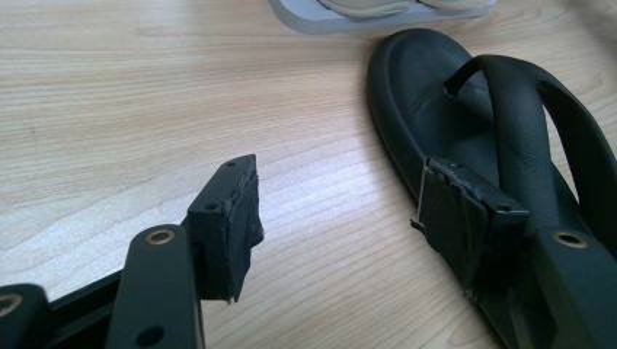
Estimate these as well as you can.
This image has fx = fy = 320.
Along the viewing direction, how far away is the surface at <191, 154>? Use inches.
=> 6.4in
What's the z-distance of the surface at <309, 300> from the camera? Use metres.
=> 0.151m
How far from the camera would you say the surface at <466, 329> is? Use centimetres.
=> 17.0cm
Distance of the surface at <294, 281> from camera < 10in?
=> yes
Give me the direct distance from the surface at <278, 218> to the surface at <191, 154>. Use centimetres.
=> 5.6cm
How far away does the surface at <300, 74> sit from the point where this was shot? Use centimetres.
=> 20.8cm
